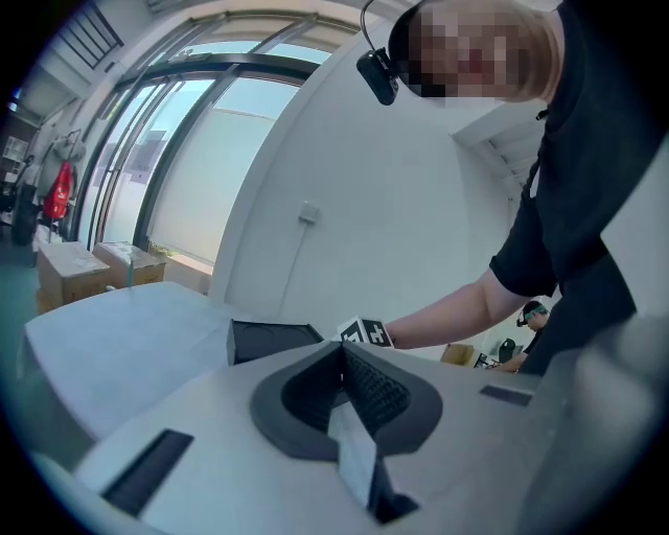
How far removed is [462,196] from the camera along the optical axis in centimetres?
103.5

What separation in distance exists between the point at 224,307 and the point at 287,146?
0.86 m

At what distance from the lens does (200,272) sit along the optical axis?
1000mm

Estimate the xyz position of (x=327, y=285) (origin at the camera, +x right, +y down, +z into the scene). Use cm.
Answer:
(-4.7, 10.7, 83.9)

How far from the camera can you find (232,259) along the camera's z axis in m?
0.70

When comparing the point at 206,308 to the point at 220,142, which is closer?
the point at 206,308

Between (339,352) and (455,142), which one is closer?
(339,352)

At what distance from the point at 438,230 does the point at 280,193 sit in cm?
104.4

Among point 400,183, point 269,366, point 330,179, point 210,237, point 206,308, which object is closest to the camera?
point 269,366

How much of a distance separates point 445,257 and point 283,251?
1104 millimetres

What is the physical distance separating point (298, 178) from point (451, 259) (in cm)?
118.4

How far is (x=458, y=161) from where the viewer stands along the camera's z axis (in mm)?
1004

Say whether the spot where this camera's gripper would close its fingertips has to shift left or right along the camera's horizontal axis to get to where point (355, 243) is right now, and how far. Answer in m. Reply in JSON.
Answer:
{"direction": "right", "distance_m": 0.099}

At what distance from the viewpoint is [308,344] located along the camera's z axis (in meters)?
0.42

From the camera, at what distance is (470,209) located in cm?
107.3

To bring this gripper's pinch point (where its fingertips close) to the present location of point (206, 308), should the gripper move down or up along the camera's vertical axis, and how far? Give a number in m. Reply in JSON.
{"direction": "down", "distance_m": 0.108}

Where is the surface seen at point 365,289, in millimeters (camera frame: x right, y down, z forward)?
(166, 139, 894)

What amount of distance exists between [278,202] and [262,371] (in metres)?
0.82

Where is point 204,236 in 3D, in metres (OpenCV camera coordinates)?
(-0.984, -0.219, 0.965)

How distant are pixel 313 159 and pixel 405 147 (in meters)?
0.64

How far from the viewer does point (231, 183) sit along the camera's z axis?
96.3 centimetres

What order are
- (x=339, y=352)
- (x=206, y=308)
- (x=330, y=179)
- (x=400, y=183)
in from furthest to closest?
1. (x=400, y=183)
2. (x=330, y=179)
3. (x=206, y=308)
4. (x=339, y=352)

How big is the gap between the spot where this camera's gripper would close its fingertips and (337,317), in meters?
0.79

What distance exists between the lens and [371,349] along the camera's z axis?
9.6 cm

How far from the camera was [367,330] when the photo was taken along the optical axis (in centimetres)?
24.3

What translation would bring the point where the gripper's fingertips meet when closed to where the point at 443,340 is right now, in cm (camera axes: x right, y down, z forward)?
(20.3, 9.3, 14.9)
